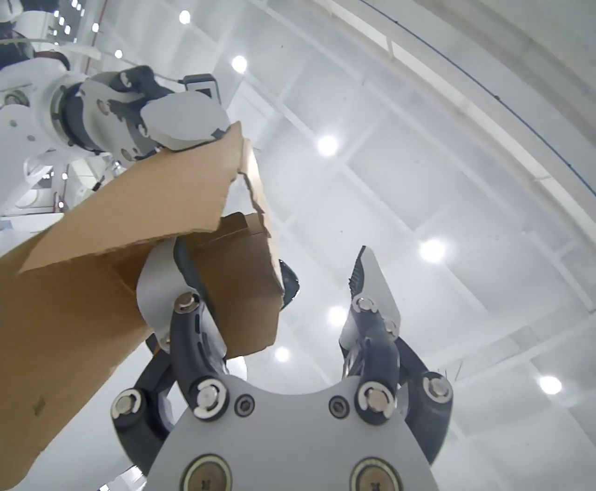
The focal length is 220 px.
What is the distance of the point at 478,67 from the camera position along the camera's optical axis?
3838 mm

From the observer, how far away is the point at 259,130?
752.8 cm

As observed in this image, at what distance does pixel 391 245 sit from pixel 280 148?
482.8cm

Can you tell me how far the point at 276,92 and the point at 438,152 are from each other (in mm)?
5066

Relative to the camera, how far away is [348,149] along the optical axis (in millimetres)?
6456

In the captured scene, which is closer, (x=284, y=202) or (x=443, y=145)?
(x=443, y=145)

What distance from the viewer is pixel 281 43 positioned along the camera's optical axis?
616.0 centimetres

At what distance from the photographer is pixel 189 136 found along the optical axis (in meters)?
0.146

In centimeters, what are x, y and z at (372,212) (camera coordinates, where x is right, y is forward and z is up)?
(237.0, 637.2, 112.1)

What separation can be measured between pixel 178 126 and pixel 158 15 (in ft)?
33.775

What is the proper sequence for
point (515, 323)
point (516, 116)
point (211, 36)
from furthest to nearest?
point (211, 36) > point (515, 323) > point (516, 116)

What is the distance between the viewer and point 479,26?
3.565 meters

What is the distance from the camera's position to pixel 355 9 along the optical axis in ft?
13.729

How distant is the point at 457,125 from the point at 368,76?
9.055 feet

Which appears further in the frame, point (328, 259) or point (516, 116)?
point (328, 259)

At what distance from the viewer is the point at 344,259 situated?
23.105 ft

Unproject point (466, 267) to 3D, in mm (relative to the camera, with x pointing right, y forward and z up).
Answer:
(4222, 5168, -367)

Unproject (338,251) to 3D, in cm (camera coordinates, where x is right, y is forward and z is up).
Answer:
(156.3, 712.3, -0.4)

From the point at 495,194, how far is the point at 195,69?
29.585ft

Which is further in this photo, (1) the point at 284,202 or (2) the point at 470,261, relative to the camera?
(1) the point at 284,202

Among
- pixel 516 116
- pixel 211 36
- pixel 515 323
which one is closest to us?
pixel 516 116

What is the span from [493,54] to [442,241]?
3.844 meters

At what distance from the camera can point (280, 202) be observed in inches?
313.76
